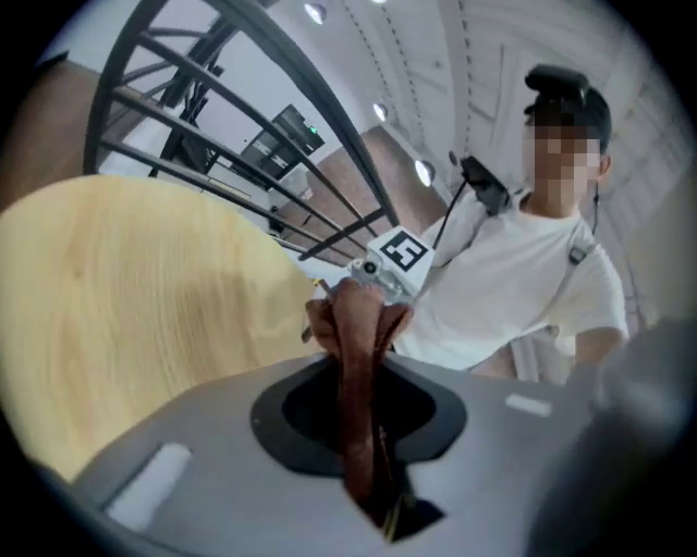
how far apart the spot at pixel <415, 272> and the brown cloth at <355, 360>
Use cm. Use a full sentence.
The vector from the spot at pixel <415, 272> to the brown cloth at <355, 360> has a length of 23.8 cm.
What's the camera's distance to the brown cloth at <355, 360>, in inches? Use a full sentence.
The brown cloth at <355, 360> sits 3.3 in from the camera.
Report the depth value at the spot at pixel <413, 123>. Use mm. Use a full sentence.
From the lens, the spot at pixel <413, 123> is about 3141 mm away.
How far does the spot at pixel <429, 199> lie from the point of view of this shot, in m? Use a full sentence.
The spot at pixel <429, 199> lies at roughly 3.393 m from the camera.
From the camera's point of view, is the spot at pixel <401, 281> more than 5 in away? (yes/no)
Yes
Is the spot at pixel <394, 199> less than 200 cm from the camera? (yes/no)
No
